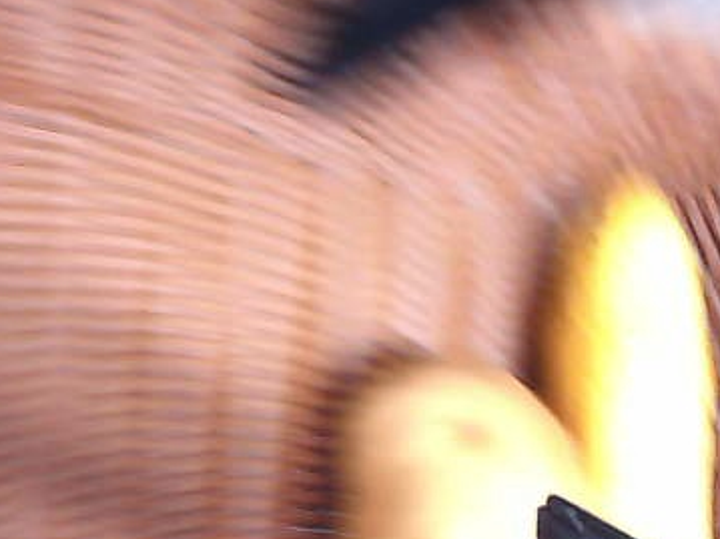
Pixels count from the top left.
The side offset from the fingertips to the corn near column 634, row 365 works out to 3.7 inches to the right.
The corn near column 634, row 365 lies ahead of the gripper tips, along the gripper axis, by 3.8 inches.
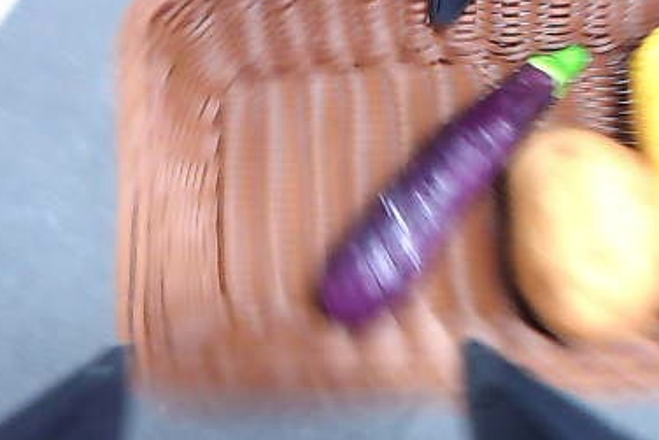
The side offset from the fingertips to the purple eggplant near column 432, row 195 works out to 2.5 inches to the right.
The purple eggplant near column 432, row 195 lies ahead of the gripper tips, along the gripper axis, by 9.3 inches.
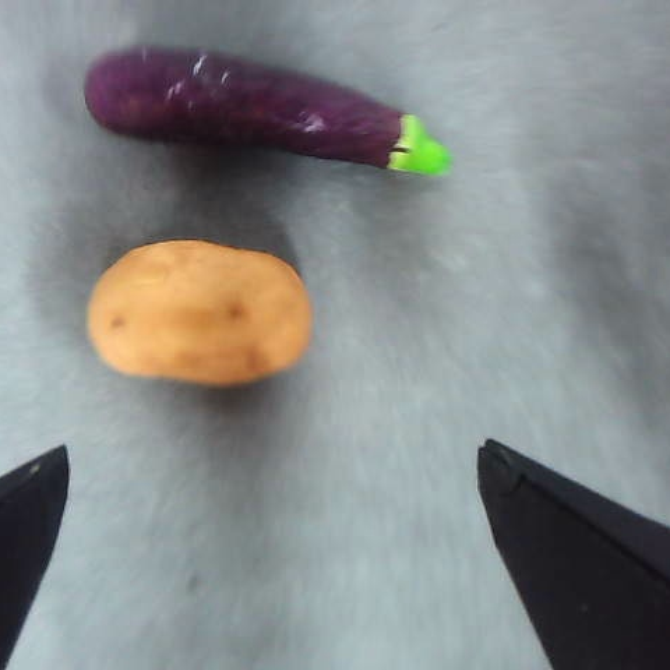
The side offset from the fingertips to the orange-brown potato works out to 1.1 inches to the left.
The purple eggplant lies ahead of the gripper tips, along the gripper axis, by 7.7 inches.
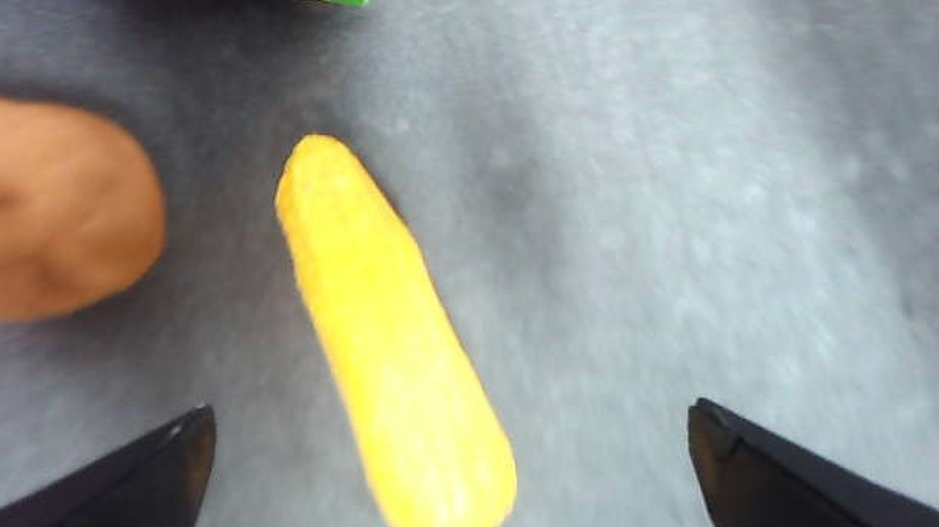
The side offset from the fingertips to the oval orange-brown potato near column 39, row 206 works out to 4.1 inches to the left.
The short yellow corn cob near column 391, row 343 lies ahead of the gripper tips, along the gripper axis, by 2.9 inches.
